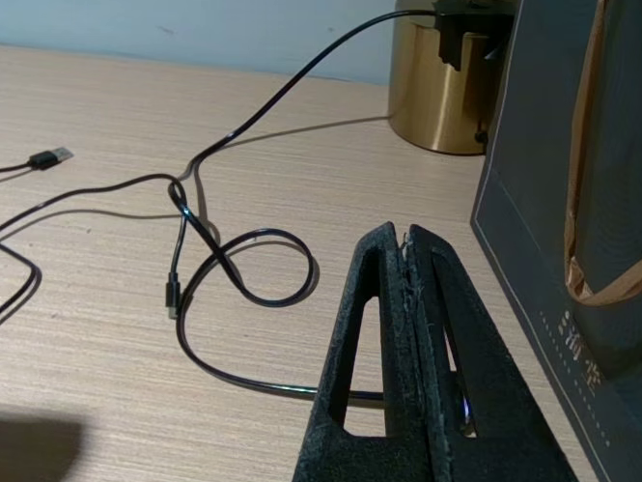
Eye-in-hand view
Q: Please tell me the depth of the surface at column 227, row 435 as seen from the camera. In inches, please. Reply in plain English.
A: Looks like 13.0 inches.
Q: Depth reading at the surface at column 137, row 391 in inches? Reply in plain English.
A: Its depth is about 13.9 inches.
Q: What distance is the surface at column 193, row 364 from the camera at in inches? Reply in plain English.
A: Maybe 14.5 inches.
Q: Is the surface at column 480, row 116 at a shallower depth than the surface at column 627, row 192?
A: No.
